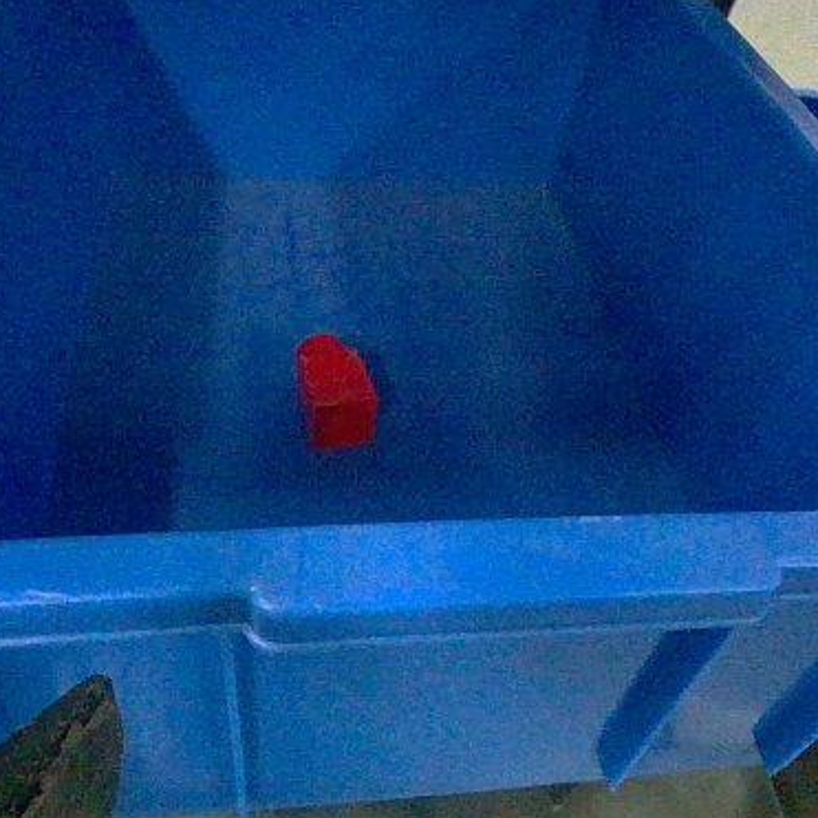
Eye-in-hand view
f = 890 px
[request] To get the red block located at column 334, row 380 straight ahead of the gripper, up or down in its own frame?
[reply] Down
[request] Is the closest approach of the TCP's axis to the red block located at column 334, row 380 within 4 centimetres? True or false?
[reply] False
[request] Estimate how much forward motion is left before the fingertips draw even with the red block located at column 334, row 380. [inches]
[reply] ~12.9 inches
